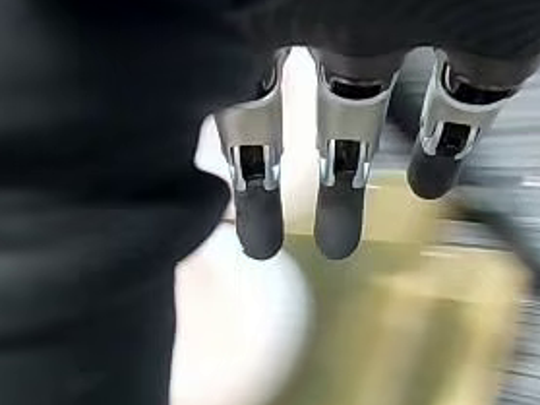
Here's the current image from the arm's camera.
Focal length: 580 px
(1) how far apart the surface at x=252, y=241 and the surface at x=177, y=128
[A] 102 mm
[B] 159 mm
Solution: [A]
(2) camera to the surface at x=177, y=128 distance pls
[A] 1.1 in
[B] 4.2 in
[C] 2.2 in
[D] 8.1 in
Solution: [C]
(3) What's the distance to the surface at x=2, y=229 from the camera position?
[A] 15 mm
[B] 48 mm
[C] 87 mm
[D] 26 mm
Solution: [B]
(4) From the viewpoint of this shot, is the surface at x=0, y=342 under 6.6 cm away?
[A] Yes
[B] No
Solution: [A]
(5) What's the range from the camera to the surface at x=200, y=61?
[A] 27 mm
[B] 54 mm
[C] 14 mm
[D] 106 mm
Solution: [B]
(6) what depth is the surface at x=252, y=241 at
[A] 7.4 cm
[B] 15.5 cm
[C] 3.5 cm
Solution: [B]
